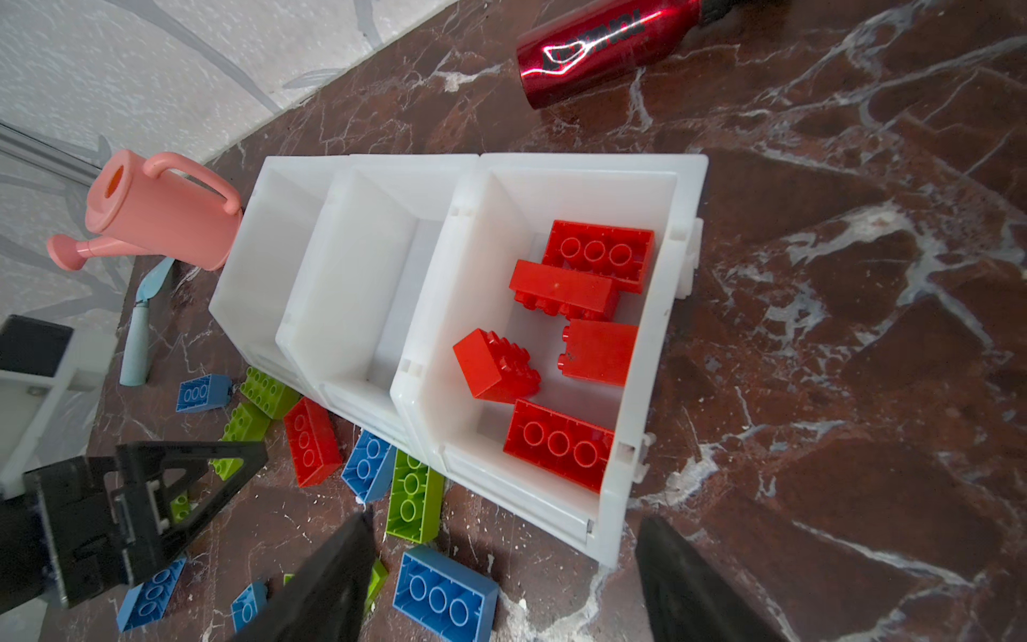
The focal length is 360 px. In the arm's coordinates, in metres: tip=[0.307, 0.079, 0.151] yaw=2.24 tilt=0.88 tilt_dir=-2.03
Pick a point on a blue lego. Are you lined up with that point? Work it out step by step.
Blue lego: at (444, 596)
Spot straight below the gripper: (598, 484)
Error right in the picture: about -0.106 m
Error up in the picture: about -0.066 m
Picture right, in the arm's axes = (cos(yaw), sin(yaw)) = (cos(2.24), sin(2.24)) = (-0.620, 0.784)
Picture up, in the arm's axes = (-sin(yaw), cos(yaw)) = (-0.784, -0.620)
Move = error right * picture right + error up * picture up = -0.106 * (-0.620, 0.784) + (-0.066) * (-0.784, -0.620) = (0.117, -0.042) m
Target = tip + move = (0.307, 0.079) + (0.117, -0.042) = (0.424, 0.037) m
Length of the move = sqrt(0.117^2 + (-0.042)^2) = 0.124 m
Lined up (within 0.02 m)? 0.124 >= 0.02, so no
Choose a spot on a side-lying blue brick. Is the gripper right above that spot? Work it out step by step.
Side-lying blue brick: at (372, 460)
Spot straight below the gripper: (598, 484)
Error right in the picture: about -0.171 m
Error up in the picture: about 0.010 m
Picture right, in the arm's axes = (cos(yaw), sin(yaw)) = (cos(2.24), sin(2.24)) = (-0.620, 0.784)
Picture up, in the arm's axes = (-sin(yaw), cos(yaw)) = (-0.784, -0.620)
Move = error right * picture right + error up * picture up = -0.171 * (-0.620, 0.784) + 0.010 * (-0.784, -0.620) = (0.098, -0.140) m
Target = tip + move = (0.307, 0.079) + (0.098, -0.140) = (0.405, -0.061) m
Length of the move = sqrt(0.098^2 + (-0.140)^2) = 0.171 m
Lined up (within 0.02 m)? 0.171 >= 0.02, so no
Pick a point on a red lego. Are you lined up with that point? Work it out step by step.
Red lego: at (551, 440)
Spot straight below the gripper: (598, 484)
Error right in the picture: about -0.025 m
Error up in the picture: about 0.022 m
Picture right, in the arm's axes = (cos(yaw), sin(yaw)) = (cos(2.24), sin(2.24)) = (-0.620, 0.784)
Picture up, in the arm's axes = (-sin(yaw), cos(yaw)) = (-0.784, -0.620)
Move = error right * picture right + error up * picture up = -0.025 * (-0.620, 0.784) + 0.022 * (-0.784, -0.620) = (-0.002, -0.033) m
Target = tip + move = (0.307, 0.079) + (-0.002, -0.033) = (0.305, 0.046) m
Length of the move = sqrt((-0.002)^2 + (-0.033)^2) = 0.033 m
Lined up (within 0.02 m)? 0.033 >= 0.02, so no
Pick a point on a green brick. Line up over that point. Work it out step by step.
Green brick: at (415, 502)
Spot straight below the gripper: (598, 484)
Error right in the picture: about -0.126 m
Error up in the picture: about -0.015 m
Picture right, in the arm's axes = (cos(yaw), sin(yaw)) = (cos(2.24), sin(2.24)) = (-0.620, 0.784)
Picture up, in the arm's axes = (-sin(yaw), cos(yaw)) = (-0.784, -0.620)
Move = error right * picture right + error up * picture up = -0.126 * (-0.620, 0.784) + (-0.015) * (-0.784, -0.620) = (0.090, -0.089) m
Target = tip + move = (0.307, 0.079) + (0.090, -0.089) = (0.397, -0.010) m
Length of the move = sqrt(0.090^2 + (-0.089)^2) = 0.127 m
Lined up already (within 0.02 m)? 0.127 >= 0.02, so no
